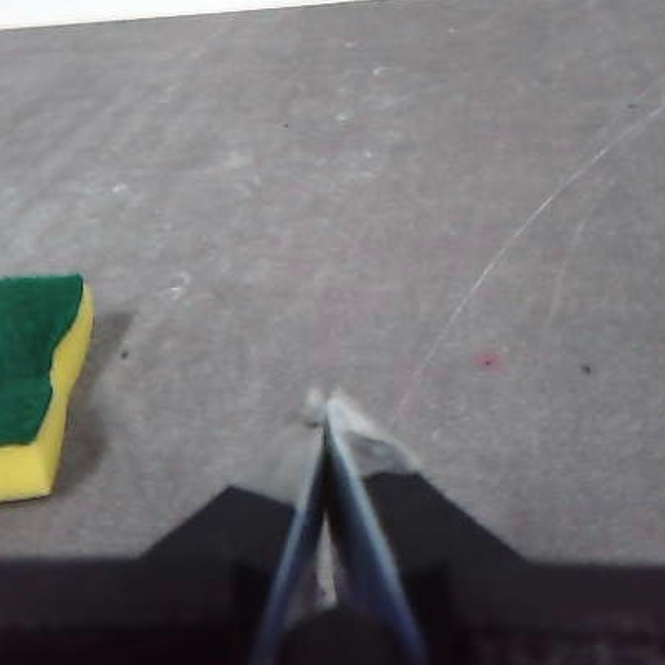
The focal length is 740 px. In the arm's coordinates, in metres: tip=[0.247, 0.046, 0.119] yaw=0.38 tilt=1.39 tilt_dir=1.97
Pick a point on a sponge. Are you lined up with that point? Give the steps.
Sponge: pixel (4, 341)
Where the gripper would land if it went straight down: below the picture
Offset right in the picture: about -0.136 m
Offset up in the picture: about 0.137 m
Picture right, in the arm's axes = (cos(yaw), sin(yaw)) = (cos(0.38), sin(0.38)) = (0.929, 0.371)
Picture up, in the arm's axes = (-sin(yaw), cos(yaw)) = (-0.371, 0.929)
Move = offset right * picture right + offset up * picture up = -0.136 * (0.929, 0.371) + 0.137 * (-0.371, 0.929) = (-0.177, 0.077) m
New position = tip + move = (0.247, 0.046) + (-0.177, 0.077) = (0.070, 0.123) m
Distance to move = sqrt((-0.177)^2 + 0.077^2) = 0.193 m
Lined up (within 0.02 m)? 0.193 >= 0.02, so no
